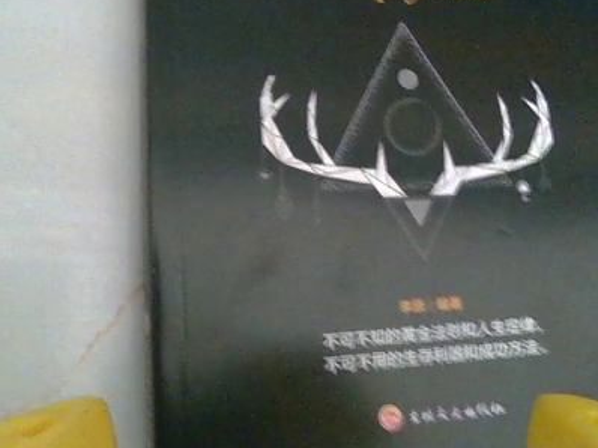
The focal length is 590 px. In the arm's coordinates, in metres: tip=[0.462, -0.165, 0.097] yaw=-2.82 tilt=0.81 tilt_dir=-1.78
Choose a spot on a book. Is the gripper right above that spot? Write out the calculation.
Book: at (401, 148)
Where the gripper would land: (214, 392)
Error right in the image: about 0.047 m
Error up in the image: about 0.063 m
Image right, in the arm's axes = (cos(yaw), sin(yaw)) = (cos(-2.82), sin(-2.82)) = (-0.949, -0.316)
Image up, in the arm's axes = (-sin(yaw), cos(yaw)) = (0.316, -0.949)
Move = error right * image right + error up * image up = 0.047 * (-0.949, -0.316) + 0.063 * (0.316, -0.949) = (-0.025, -0.075) m
Goal = tip + move = (0.462, -0.165) + (-0.025, -0.075) = (0.437, -0.240) m
Distance to move = sqrt((-0.025)^2 + (-0.075)^2) = 0.079 m
Lined up (within 0.02 m)? 0.079 >= 0.02, so no
